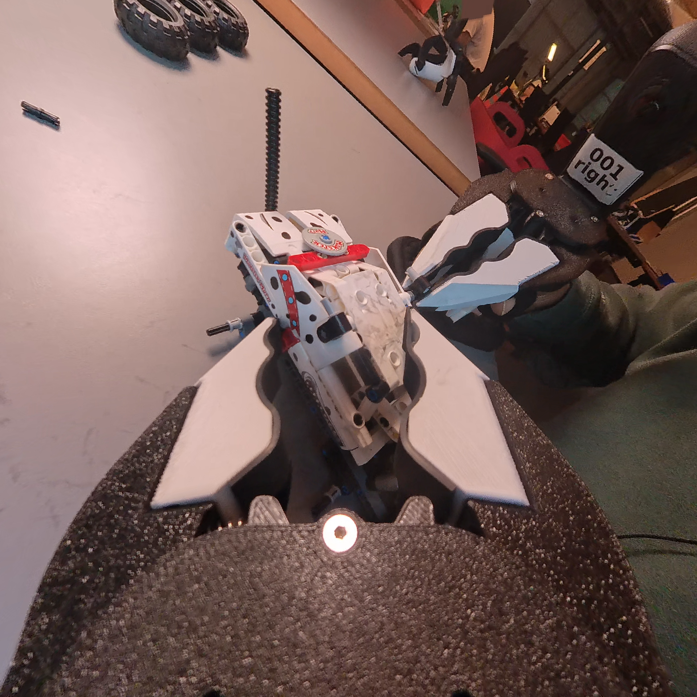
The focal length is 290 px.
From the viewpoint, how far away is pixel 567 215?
19.5 centimetres

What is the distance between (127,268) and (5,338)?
2.46 inches

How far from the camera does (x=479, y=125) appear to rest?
917 millimetres

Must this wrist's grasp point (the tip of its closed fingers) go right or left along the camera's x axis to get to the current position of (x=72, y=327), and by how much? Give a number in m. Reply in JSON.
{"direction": "left", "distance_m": 0.134}

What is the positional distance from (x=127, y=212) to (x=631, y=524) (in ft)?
1.203

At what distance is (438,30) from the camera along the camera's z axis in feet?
7.585

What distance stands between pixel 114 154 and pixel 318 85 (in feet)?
1.232

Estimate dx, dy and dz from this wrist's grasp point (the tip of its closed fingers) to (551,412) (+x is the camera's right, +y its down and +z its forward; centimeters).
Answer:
(20.1, 7.7, 13.6)

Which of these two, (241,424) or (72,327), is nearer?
(241,424)

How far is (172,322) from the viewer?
16.9 cm

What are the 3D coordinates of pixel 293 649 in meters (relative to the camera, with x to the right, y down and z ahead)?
(-0.008, 0.041, 0.040)

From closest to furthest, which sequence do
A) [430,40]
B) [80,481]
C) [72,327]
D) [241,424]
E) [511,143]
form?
[241,424]
[80,481]
[72,327]
[430,40]
[511,143]

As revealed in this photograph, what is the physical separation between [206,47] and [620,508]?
53.8cm

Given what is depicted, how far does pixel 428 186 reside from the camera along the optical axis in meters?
0.514

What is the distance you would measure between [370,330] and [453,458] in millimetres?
77

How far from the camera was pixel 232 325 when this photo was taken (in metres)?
0.172

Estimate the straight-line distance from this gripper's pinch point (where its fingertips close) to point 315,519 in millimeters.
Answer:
113

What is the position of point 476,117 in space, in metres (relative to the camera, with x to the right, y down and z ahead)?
(0.417, -0.751, 0.951)

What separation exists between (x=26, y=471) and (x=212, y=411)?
9.7 cm

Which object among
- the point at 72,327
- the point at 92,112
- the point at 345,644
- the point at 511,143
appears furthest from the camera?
the point at 511,143

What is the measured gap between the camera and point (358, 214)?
0.340 m

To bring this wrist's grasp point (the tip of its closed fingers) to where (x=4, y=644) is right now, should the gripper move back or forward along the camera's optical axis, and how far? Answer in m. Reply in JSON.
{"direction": "back", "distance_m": 0.058}

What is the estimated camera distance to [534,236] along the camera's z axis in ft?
0.656

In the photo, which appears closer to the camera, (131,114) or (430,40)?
(131,114)

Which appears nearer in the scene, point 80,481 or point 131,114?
point 80,481

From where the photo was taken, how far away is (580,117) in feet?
14.266

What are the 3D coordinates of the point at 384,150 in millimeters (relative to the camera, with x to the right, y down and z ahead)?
(58, -320, 471)
